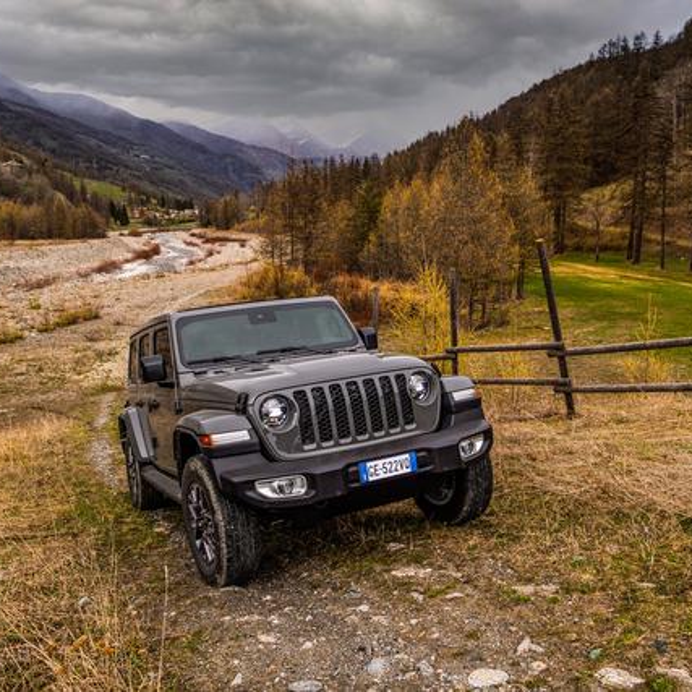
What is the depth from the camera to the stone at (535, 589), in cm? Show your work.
Opposite edges: (512, 588), (559, 587)
True span across the line of sight ≈ 32.0 cm
Apparent span = √((559 − 512)² + (588 − 587)²) = 47 px
Focal length ≈ 660 px
Depth = focal length × true span ÷ apparent span = 660 × 32.0 ÷ 47 = 449.4 cm
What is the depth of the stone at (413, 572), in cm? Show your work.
Opposite edges: (390, 571), (432, 571)
True span across the line of sight ≈ 32.0 cm
Apparent span = 432 − 390 = 42 px
Depth = focal length × true span ÷ apparent span = 660 × 32.0 ÷ 42 = 502.9 cm
